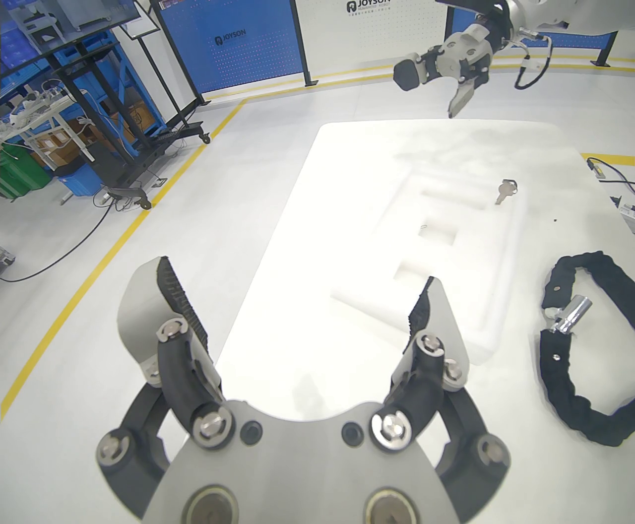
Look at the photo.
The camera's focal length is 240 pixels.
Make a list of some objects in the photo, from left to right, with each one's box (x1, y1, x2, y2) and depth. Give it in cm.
1. black rolling stand: [47, 39, 211, 209]; 182.5 cm
2. cardboard box: [47, 141, 81, 166]; 207.5 cm
3. blue plastic bin: [59, 164, 102, 196]; 215.4 cm
4. cardboard box: [81, 126, 116, 152]; 204.8 cm
5. cardboard box: [111, 101, 156, 143]; 243.8 cm
6. blue partition panel: [159, 0, 302, 93]; 261.2 cm
7. white foam tray: [219, 129, 527, 418]; 35.8 cm

